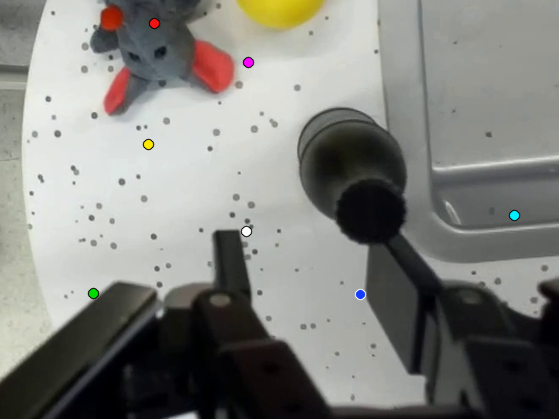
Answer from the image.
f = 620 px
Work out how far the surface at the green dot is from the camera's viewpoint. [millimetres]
284 mm

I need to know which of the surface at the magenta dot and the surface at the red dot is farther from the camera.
the surface at the magenta dot

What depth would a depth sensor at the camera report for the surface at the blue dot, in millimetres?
276 mm

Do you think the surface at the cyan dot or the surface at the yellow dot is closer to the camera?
the surface at the yellow dot

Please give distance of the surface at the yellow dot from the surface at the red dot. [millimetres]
63 mm

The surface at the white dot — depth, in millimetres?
272 mm

